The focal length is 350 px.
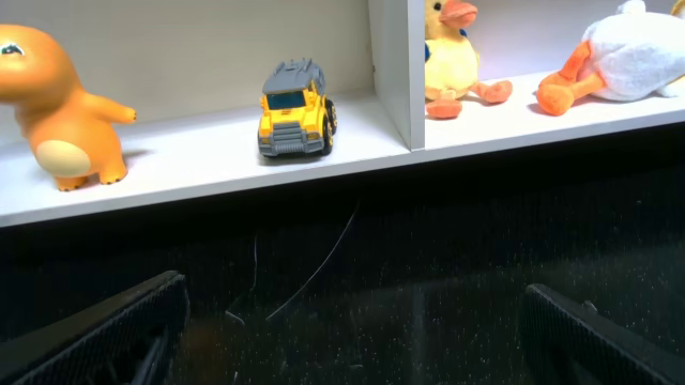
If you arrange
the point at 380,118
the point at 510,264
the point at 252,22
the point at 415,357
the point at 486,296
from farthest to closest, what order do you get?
the point at 252,22, the point at 380,118, the point at 510,264, the point at 486,296, the point at 415,357

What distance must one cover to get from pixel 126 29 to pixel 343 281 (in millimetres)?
384

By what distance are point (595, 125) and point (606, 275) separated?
0.124 metres

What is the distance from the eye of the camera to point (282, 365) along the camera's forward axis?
248mm

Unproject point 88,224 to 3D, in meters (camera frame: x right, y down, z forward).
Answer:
(-0.321, 0.040, 0.448)

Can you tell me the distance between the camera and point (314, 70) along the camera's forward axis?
1.017 feet

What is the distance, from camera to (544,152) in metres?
0.446

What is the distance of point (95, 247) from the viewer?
404 millimetres

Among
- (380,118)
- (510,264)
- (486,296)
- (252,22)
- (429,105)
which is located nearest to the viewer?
(486,296)

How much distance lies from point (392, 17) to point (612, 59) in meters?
0.191

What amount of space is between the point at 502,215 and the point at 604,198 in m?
0.108

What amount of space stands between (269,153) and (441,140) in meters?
0.150

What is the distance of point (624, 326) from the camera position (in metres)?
0.237

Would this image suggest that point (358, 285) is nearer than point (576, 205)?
Yes

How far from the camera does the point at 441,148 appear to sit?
0.970 ft

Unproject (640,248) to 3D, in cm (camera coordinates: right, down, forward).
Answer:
(26.1, 4.7, 29.4)

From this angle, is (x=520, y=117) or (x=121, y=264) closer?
(x=520, y=117)

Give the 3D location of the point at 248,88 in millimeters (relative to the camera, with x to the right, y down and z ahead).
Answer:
(-112, -138, 453)

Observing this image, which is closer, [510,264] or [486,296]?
[486,296]

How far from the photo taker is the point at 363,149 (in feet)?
1.038

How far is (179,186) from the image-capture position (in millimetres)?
303

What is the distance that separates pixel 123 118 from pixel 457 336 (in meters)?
0.341

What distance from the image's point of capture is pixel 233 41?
421 mm
